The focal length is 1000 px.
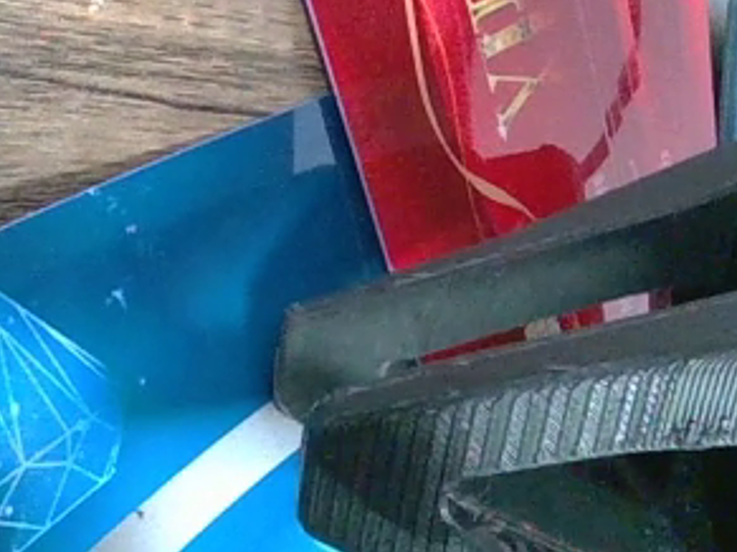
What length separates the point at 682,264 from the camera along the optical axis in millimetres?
138

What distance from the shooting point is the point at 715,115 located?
0.241 meters

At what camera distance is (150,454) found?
0.118 metres

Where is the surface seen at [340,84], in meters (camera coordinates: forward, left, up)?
(0.143, 0.004, 0.027)

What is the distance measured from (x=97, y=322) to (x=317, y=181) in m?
0.042

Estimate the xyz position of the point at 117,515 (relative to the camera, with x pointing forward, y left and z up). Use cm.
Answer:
(11.4, 2.9, -2.8)

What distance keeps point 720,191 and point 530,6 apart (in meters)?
0.050

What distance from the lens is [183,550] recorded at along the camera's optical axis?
0.403ft

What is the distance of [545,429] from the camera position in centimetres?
10.3

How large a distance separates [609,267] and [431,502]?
4.6cm

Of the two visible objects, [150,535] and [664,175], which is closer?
[150,535]

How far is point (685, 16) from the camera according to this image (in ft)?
0.690

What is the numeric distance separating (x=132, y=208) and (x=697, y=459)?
8.6 centimetres

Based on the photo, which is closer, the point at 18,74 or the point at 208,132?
the point at 18,74

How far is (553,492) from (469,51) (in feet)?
0.219

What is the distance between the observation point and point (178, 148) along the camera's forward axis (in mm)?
123

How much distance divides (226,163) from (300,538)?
0.053m

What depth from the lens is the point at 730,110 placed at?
239mm

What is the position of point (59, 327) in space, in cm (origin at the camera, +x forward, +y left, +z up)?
(10.7, 3.4, -0.6)

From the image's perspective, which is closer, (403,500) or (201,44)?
(403,500)

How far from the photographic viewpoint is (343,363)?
0.133 meters
